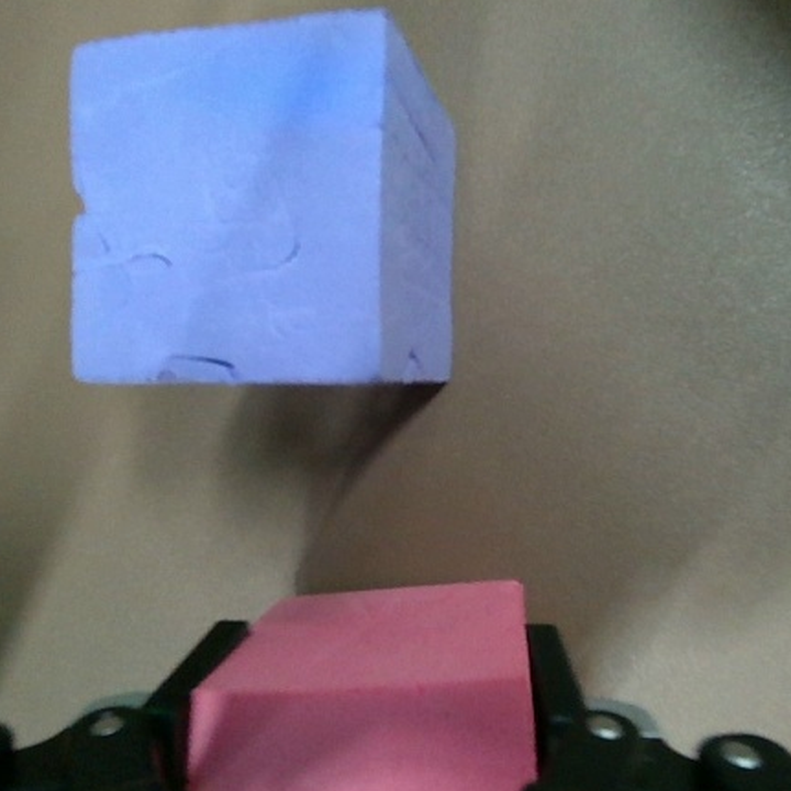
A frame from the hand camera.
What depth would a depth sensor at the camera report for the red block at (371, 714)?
About 11.4 centimetres
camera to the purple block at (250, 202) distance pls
About 12.0 centimetres
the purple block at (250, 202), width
About 7.7 centimetres
